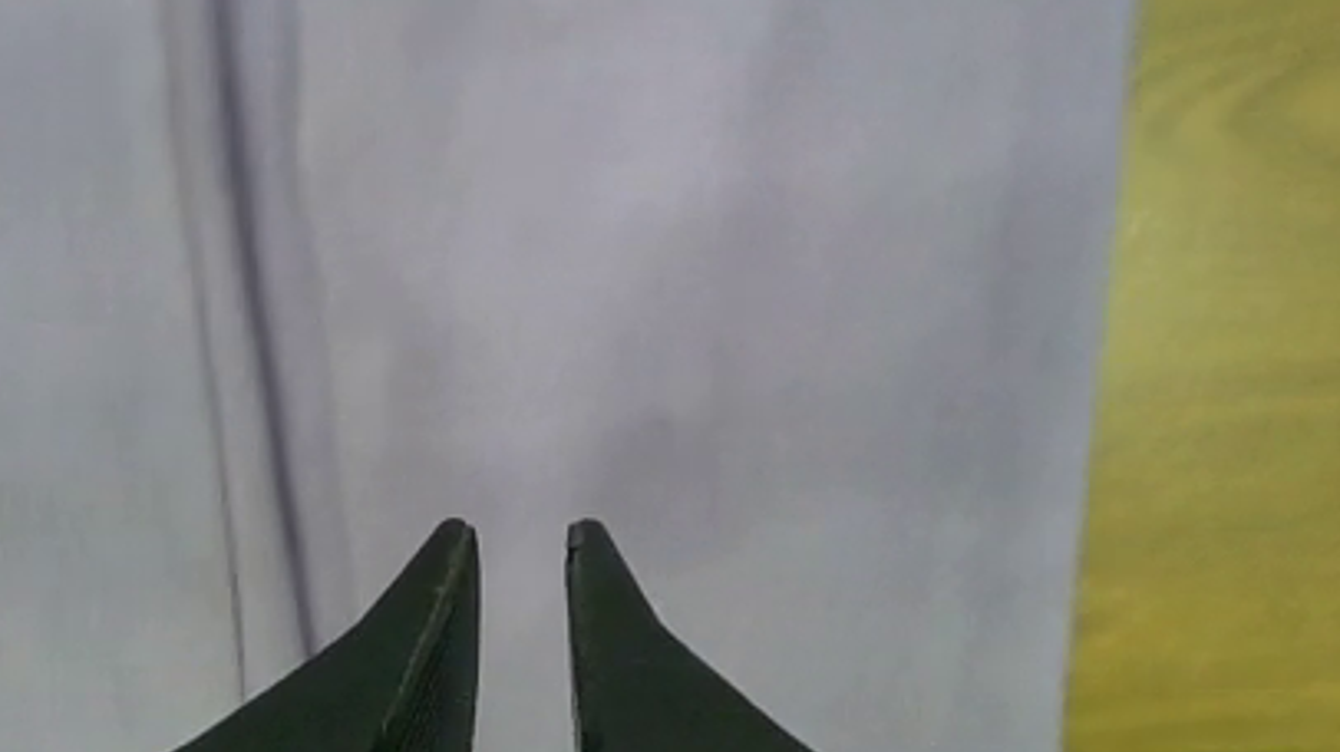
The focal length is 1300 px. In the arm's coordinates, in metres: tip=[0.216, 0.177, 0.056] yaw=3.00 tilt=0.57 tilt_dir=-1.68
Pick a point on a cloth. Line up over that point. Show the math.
Cloth: at (183, 94)
Going straight down, the gripper lands at: (532, 438)
Offset right in the picture: about -0.045 m
Offset up in the picture: about 0.049 m
Picture right, in the arm's axes = (cos(yaw), sin(yaw)) = (cos(3.00), sin(3.00)) = (-0.990, 0.141)
Picture up, in the arm's axes = (-sin(yaw), cos(yaw)) = (-0.141, -0.990)
Move = offset right * picture right + offset up * picture up = -0.045 * (-0.990, 0.141) + 0.049 * (-0.141, -0.990) = (0.038, -0.055) m
Target = tip + move = (0.216, 0.177) + (0.038, -0.055) = (0.254, 0.122) m
Length of the move = sqrt(0.038^2 + (-0.055)^2) = 0.067 m
Lined up before the move (within 0.02 m)? 0.067 >= 0.02, so no
